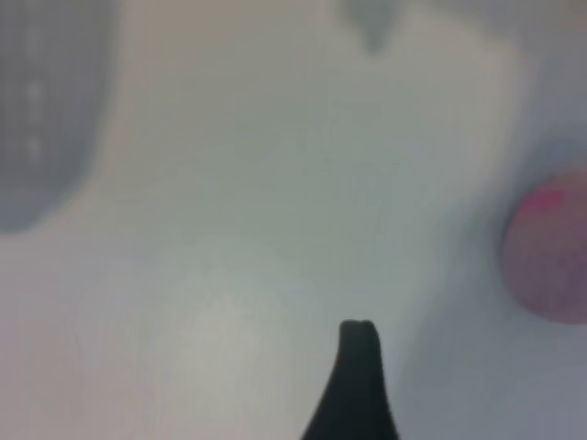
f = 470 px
Query: depth of point (481, 397)
(Unit: cm) Roughly is fine. Return JSON.
Result: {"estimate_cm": 29}
Query: Tell me the distance between the camera and point (116, 367). (Unit: cm) Roughly is fine. Return JSON.
Result: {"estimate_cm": 29}
Query: Depth to point (526, 170), please. (Unit: cm) Roughly is fine. Return JSON.
Result: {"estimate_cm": 28}
Query: Determine whether point (165, 320) is located at a distance greater than 10 centimetres from the camera. Return JSON.
Result: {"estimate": true}
Query: Estimate the distance that separates point (33, 336) and point (165, 320). (Unit: cm) Roughly is fine. Return JSON.
Result: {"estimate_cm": 8}
Query: Where along the depth axis is point (33, 336), counting from the camera in cm? Roughly is fine. Return JSON.
Result: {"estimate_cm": 29}
Query: How far would I have to move to get from point (188, 49) to point (116, 367) in a straight line in cm? Roughly is fine. Return JSON.
Result: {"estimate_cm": 19}
